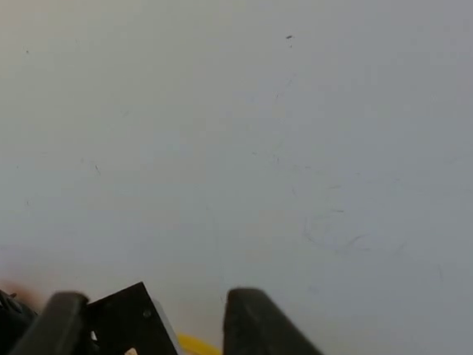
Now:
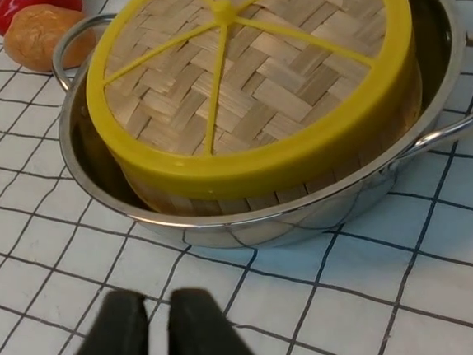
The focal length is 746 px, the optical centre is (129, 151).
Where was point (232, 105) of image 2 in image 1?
out of view
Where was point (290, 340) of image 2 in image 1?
out of view
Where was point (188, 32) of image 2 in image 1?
out of view
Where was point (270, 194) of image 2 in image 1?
out of view
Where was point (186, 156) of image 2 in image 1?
out of view
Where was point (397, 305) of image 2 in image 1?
out of view
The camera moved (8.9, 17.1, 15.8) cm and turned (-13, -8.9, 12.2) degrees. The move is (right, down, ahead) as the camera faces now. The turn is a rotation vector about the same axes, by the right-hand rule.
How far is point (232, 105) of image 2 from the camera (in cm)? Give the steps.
In image 1: out of view, so can't triangulate
Estimated depth ≈ 46.9 cm
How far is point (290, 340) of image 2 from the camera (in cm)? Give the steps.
In image 1: out of view, so can't triangulate
Estimated depth ≈ 45.0 cm
